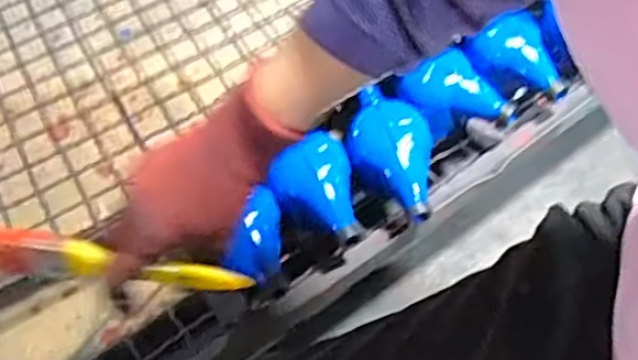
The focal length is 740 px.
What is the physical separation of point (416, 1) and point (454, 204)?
39.2cm

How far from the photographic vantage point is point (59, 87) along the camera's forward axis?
31.89 inches

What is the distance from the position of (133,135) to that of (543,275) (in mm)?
513

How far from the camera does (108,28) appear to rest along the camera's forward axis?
0.86 meters

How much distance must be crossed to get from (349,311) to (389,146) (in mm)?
197

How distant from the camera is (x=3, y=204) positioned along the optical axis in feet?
2.39

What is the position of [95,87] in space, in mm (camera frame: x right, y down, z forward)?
(-244, -101, 806)

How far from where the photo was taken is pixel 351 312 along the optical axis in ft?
2.73

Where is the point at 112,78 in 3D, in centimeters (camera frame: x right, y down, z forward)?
(-22.6, -11.1, 81.1)

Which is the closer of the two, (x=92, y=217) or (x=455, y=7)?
(x=455, y=7)

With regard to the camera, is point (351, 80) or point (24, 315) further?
point (24, 315)

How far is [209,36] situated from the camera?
83.8 cm

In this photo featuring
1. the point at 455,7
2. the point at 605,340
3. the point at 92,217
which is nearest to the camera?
the point at 605,340

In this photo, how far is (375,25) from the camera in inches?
16.31

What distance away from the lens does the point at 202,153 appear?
0.47 meters

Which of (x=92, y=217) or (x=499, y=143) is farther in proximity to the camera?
(x=499, y=143)

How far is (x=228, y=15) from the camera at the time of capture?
0.85 m

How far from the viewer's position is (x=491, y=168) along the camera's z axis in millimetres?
785

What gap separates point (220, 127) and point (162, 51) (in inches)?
15.50

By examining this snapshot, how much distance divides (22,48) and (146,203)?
46.5cm

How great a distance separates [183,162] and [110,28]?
443 mm

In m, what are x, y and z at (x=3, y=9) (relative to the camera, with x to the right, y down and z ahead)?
(-0.380, -0.206, 0.889)

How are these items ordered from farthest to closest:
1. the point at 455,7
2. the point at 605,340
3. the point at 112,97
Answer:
the point at 112,97 > the point at 455,7 > the point at 605,340
